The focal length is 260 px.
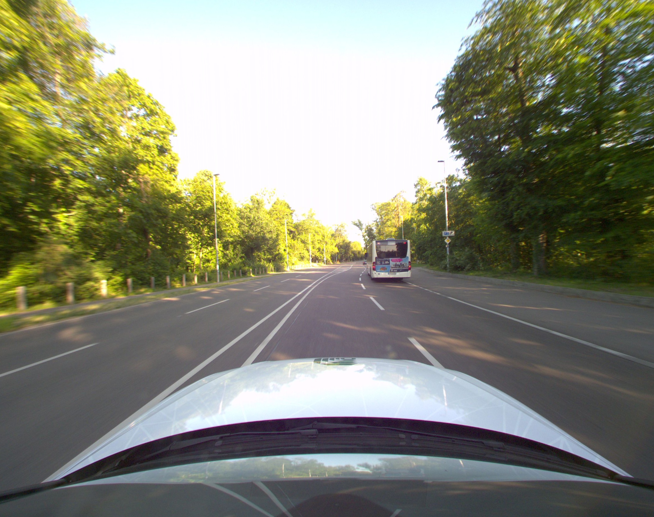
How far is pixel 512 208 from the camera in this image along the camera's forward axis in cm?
1458

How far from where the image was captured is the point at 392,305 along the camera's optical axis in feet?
28.9

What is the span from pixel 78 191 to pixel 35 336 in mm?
12650

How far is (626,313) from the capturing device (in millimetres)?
6801

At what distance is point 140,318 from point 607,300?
15.2 m

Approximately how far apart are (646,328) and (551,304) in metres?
2.97

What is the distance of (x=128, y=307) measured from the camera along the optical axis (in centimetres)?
982

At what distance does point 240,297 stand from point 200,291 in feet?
14.6

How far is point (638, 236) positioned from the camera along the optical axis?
10.4 metres

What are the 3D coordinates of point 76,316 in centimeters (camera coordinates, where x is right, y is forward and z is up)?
(-788, 827, -180)

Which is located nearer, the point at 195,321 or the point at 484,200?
the point at 195,321

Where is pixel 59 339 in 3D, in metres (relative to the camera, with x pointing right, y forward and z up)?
(-5.78, 5.69, -1.72)

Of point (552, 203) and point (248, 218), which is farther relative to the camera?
point (248, 218)

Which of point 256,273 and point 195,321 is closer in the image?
point 195,321

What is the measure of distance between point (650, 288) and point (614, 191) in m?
4.86

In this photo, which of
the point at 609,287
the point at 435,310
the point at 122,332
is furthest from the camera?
the point at 609,287

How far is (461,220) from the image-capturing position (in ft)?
82.5

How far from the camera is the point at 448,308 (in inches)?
319

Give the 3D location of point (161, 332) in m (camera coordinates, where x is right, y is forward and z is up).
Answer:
(-3.78, 5.99, -1.67)

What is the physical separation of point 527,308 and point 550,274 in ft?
29.5

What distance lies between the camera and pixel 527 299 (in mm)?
9480

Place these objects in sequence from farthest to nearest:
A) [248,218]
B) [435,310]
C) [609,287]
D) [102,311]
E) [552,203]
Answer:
[248,218] → [552,203] → [609,287] → [102,311] → [435,310]

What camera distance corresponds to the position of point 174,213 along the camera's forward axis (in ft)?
68.7
